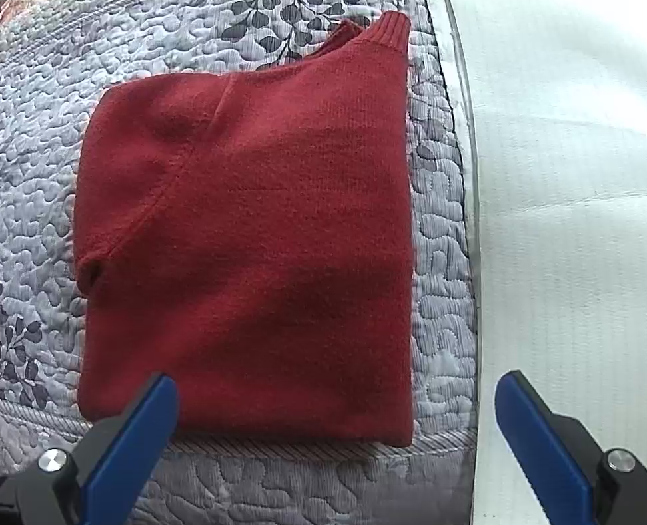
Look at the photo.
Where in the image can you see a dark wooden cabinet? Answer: I can't answer that: there isn't a dark wooden cabinet in the photo.
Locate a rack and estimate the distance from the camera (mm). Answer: This photo doesn't show any rack.
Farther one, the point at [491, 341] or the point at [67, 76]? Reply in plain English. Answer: Of the point at [491, 341] and the point at [67, 76], the camera is farther from the point at [67, 76].
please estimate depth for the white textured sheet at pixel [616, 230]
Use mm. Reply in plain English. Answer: In this image, the depth of the white textured sheet at pixel [616, 230] is roughly 247 millimetres.
